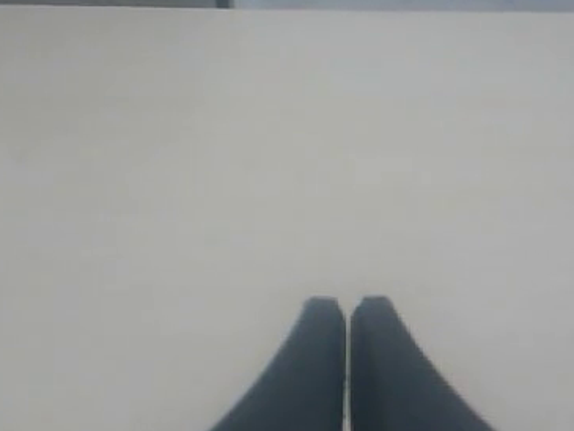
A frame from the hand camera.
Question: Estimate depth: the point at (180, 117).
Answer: 0.521m

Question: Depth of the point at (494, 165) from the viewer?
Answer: 0.458m

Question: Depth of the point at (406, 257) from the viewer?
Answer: 0.398m

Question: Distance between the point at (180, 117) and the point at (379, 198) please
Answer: 0.159m

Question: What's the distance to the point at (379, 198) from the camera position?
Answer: 0.439m

